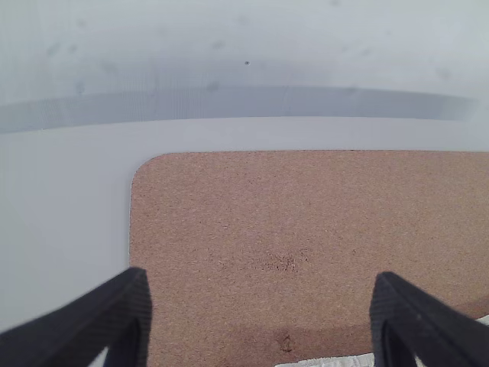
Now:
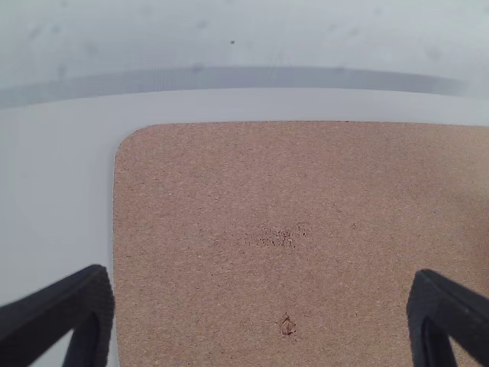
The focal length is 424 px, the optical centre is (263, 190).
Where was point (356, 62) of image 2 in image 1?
[368, 82]
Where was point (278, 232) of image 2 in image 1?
[282, 258]
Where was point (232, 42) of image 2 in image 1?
[247, 63]
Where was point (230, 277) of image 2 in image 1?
[236, 298]
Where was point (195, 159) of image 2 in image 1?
[207, 187]
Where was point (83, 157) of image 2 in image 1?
[102, 182]
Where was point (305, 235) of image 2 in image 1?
[307, 260]
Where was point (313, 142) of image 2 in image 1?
[319, 171]
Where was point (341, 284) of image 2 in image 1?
[339, 306]
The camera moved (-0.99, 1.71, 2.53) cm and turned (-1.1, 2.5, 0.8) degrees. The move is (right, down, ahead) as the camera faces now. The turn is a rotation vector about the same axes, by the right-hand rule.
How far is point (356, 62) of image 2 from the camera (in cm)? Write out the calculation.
Match in image 1: (368, 82)
Lens distortion: too large to triangulate
Depth by eye ≈ 75.1 cm
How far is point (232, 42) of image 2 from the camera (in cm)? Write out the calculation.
Match in image 1: (247, 63)
Lens distortion: too large to triangulate
Depth by eye ≈ 67.3 cm
